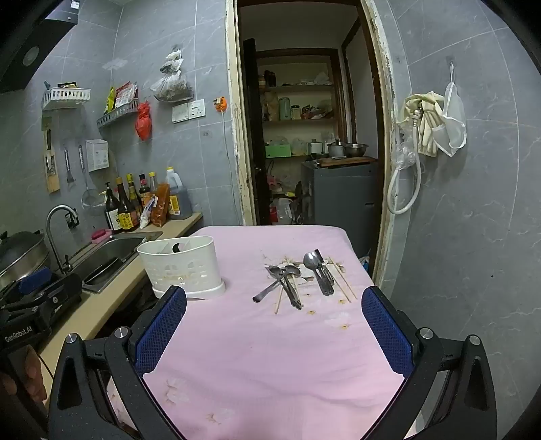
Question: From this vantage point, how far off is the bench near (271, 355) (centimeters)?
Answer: Somewhere near 28.9 cm.

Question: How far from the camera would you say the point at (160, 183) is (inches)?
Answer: That's 37.4 in.

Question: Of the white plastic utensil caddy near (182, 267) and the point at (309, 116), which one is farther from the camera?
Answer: The point at (309, 116) sits farther back.

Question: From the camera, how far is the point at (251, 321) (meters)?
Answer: The point at (251, 321) sits about 0.363 m away.

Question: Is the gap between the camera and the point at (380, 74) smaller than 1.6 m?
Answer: yes

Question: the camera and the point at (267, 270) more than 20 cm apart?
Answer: yes

